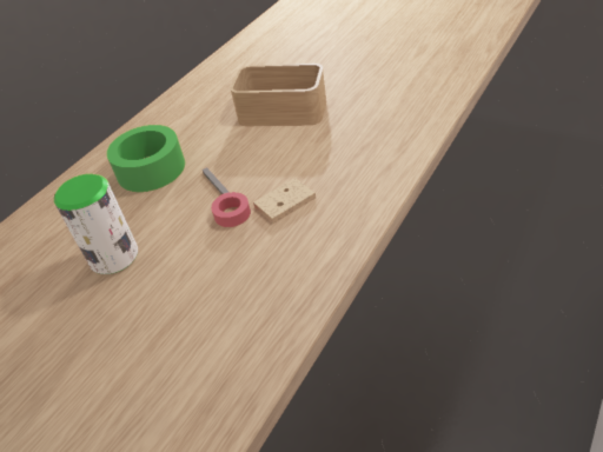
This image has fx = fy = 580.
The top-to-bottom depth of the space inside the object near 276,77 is 6.0 cm.
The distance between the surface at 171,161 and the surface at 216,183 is 7.7 cm.
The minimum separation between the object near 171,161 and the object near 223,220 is 10.8 cm.
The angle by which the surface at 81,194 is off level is 0°.
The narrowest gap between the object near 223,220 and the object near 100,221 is 11.0 cm.
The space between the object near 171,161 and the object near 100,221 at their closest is 10.3 cm.
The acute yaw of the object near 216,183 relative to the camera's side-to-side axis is 58°.
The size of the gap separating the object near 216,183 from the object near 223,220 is 0.8 cm.
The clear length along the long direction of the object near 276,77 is 13.7 cm.
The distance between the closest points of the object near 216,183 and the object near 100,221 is 14.1 cm.
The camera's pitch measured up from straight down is 47°.
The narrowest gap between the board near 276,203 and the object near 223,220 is 0.6 cm.
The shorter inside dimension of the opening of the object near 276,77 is 7.8 cm.
